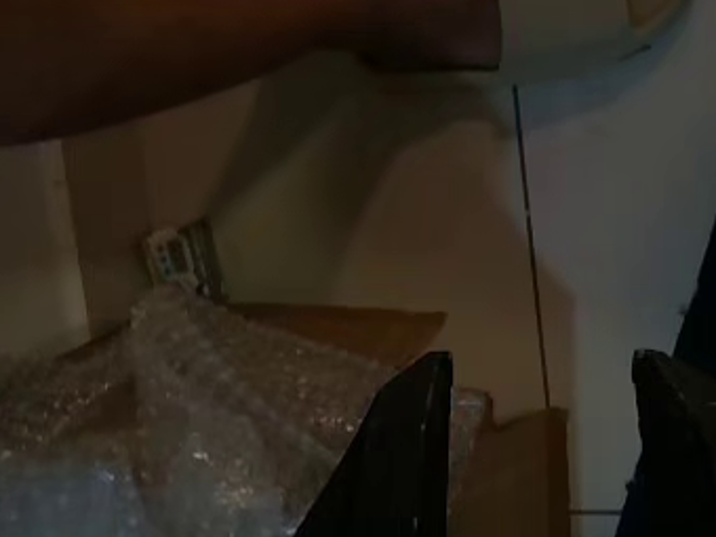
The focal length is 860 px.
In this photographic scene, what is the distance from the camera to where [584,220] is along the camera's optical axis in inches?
25.23

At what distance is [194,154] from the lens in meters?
0.795

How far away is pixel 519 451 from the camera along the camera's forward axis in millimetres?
555

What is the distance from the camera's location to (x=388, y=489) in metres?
0.083

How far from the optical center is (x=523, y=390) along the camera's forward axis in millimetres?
679

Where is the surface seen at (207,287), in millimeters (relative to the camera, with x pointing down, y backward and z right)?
(17, -792, -131)

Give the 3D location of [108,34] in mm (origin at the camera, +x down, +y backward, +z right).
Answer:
(-116, -451, -122)

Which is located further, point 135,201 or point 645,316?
point 135,201

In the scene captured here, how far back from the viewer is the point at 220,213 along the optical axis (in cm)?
79.3

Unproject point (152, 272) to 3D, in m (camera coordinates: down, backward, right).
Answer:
(0.004, -0.806, -0.181)

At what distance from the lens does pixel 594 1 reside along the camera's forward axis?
22.41 inches

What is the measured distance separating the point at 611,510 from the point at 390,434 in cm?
62.6

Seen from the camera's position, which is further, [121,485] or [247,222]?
[247,222]

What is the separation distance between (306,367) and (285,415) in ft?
0.190

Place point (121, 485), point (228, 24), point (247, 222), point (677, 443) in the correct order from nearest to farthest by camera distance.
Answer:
point (677, 443), point (121, 485), point (228, 24), point (247, 222)

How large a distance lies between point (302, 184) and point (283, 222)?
0.039 metres

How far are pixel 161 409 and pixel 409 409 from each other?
317mm

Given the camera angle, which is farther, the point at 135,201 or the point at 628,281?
the point at 135,201

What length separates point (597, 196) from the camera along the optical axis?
0.634 m

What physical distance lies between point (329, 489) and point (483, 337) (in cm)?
61.1

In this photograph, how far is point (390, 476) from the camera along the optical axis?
84 millimetres

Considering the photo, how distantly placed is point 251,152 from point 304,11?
250mm

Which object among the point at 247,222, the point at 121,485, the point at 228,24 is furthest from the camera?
the point at 247,222
